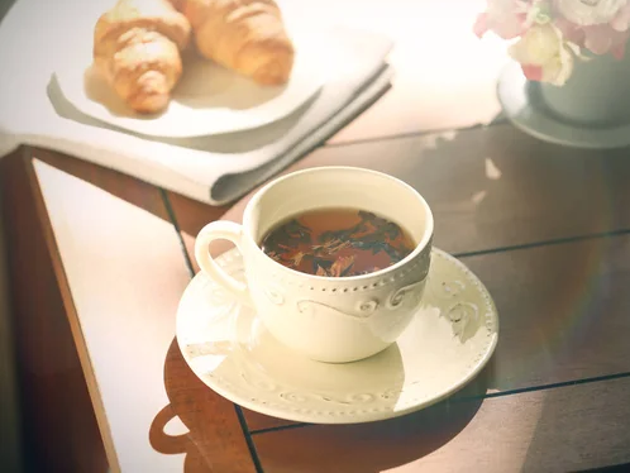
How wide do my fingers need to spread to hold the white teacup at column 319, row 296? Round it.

That'd be about 10 centimeters.

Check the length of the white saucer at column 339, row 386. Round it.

16 centimeters.

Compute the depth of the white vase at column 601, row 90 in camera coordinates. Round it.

About 81 centimeters from the camera.

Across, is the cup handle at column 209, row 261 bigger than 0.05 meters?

no

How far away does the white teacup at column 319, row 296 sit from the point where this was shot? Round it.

61 centimeters.

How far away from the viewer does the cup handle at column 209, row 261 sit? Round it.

Maybe 65 centimeters.

